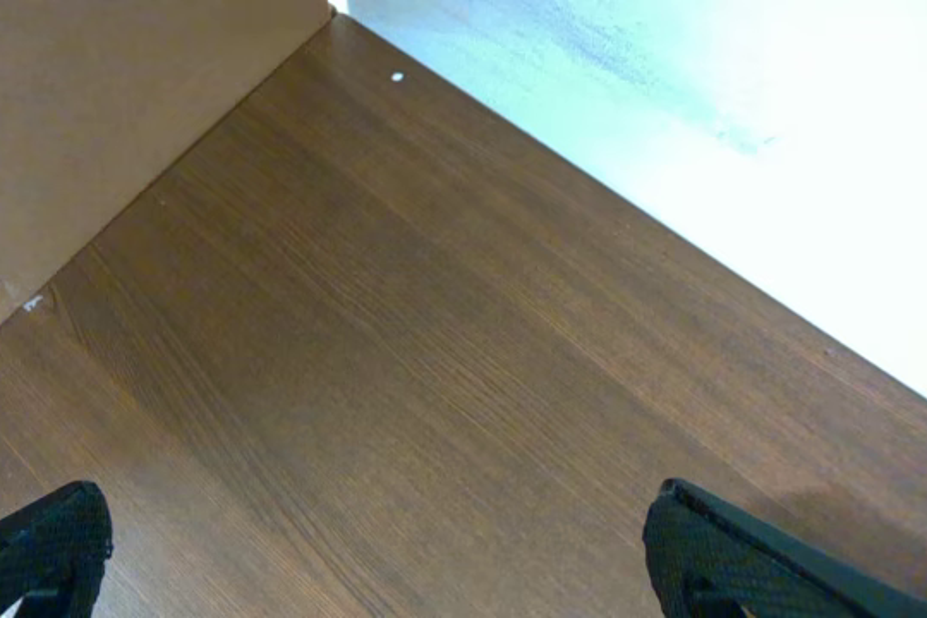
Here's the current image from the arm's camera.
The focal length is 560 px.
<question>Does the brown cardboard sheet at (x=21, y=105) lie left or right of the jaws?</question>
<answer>left</answer>
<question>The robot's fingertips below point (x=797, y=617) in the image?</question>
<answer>no</answer>
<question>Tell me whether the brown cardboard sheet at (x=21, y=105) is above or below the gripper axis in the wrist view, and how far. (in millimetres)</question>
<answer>up by 31 millimetres</answer>
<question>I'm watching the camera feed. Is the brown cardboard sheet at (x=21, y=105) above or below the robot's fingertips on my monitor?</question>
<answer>above</answer>
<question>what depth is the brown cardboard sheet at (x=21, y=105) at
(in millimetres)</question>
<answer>392 millimetres</answer>
